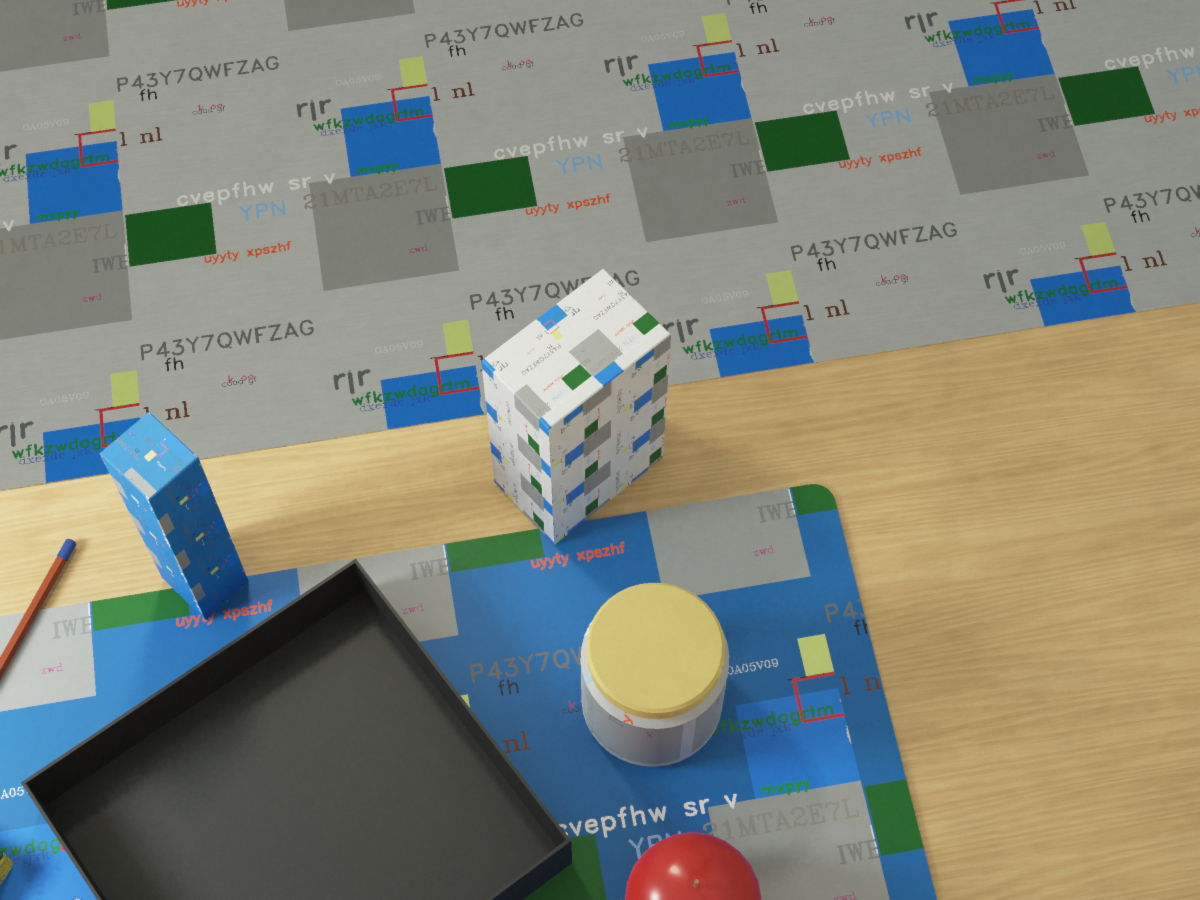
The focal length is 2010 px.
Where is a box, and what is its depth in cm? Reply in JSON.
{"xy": [577, 405], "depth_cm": 117.1}
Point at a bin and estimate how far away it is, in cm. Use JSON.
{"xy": [303, 774], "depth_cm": 124.3}
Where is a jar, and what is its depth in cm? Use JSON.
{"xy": [653, 674], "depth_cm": 117.1}
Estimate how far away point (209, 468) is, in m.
1.34
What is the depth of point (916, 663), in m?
1.28
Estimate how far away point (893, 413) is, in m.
1.36
